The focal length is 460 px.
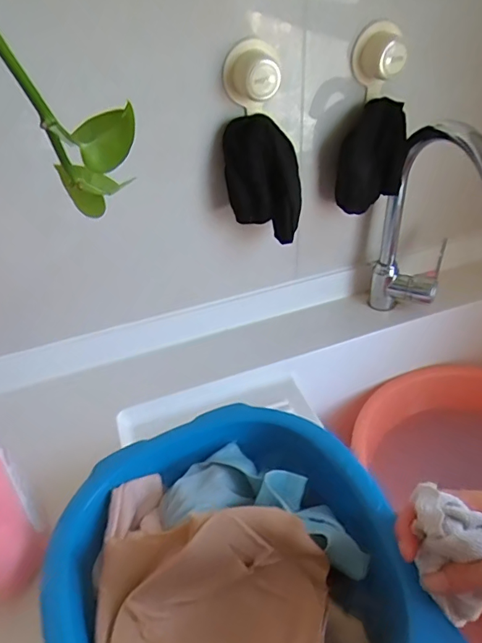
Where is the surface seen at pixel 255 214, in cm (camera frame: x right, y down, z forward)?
(1.8, -13.1, 57.3)

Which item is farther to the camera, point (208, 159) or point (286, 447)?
point (208, 159)

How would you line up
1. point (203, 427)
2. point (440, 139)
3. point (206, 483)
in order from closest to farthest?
point (206, 483), point (203, 427), point (440, 139)

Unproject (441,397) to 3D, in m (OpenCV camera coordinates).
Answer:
(0.337, 0.127, 0.780)

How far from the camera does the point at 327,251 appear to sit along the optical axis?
2.317 feet

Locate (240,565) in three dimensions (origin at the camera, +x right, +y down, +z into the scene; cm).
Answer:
(-0.1, 17.8, 33.9)

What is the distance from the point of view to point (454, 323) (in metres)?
0.754

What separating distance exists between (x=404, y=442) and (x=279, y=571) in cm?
49.3

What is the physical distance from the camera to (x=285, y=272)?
72.1 centimetres

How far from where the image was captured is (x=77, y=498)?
1.353 feet

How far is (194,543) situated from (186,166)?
435mm

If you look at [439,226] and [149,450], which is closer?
[149,450]

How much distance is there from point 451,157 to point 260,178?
0.255 m

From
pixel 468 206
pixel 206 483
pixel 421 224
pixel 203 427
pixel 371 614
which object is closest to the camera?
pixel 371 614

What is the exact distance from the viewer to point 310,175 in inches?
23.94

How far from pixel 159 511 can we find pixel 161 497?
14 millimetres

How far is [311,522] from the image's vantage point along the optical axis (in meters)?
0.383

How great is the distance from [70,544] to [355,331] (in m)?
0.554

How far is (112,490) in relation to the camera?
42.0cm

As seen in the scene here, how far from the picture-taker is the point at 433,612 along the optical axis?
30.9 cm

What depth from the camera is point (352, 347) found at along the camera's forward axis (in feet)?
2.310

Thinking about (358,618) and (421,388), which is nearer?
(358,618)

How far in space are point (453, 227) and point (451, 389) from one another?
0.273 metres
